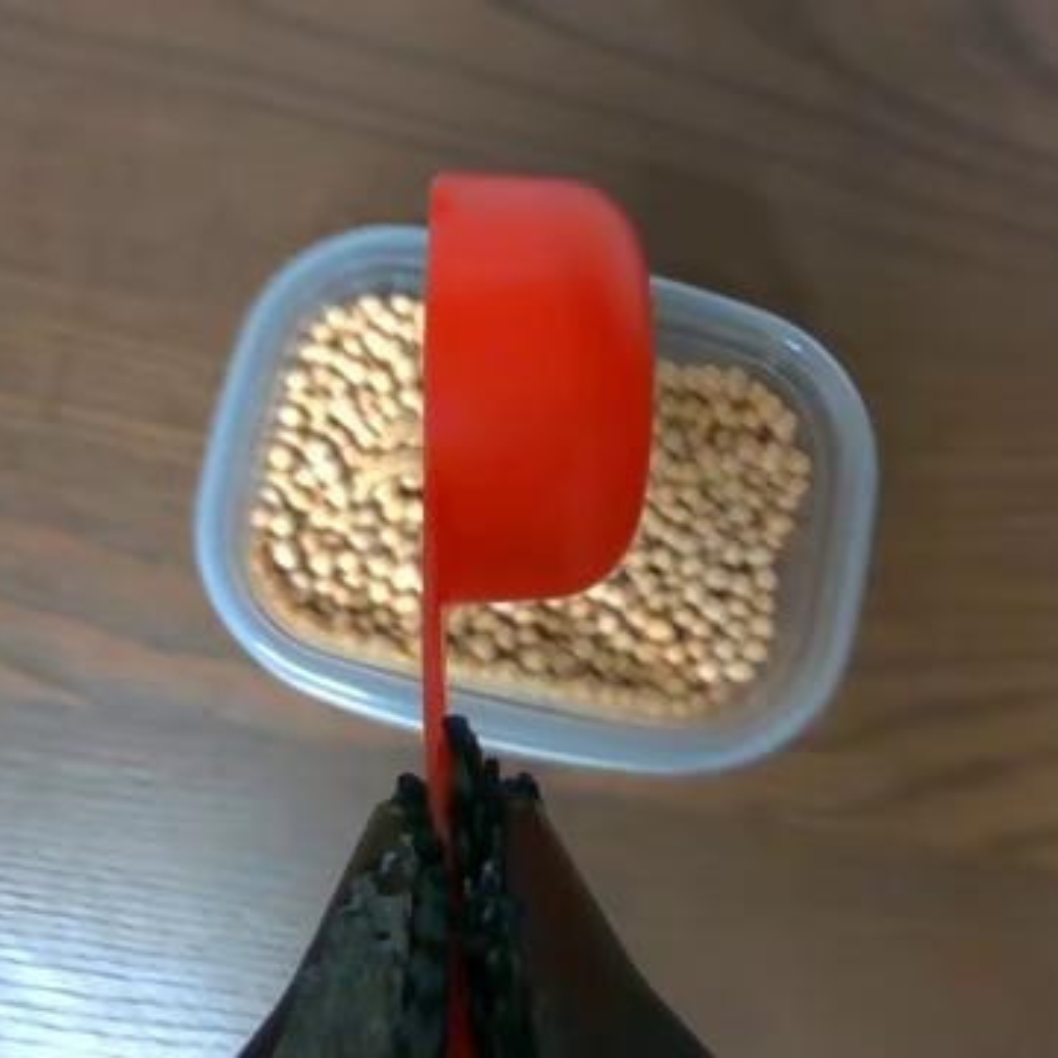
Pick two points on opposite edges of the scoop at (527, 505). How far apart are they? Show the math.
Physical size ≈ 2.8 cm
Endpoints: (426, 505), (643, 507)
Apparent size = √((643 - 426)² + (507 - 505)²) = 217 px
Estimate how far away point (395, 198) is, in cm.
30.8
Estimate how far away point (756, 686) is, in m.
0.24
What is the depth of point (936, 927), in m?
0.30
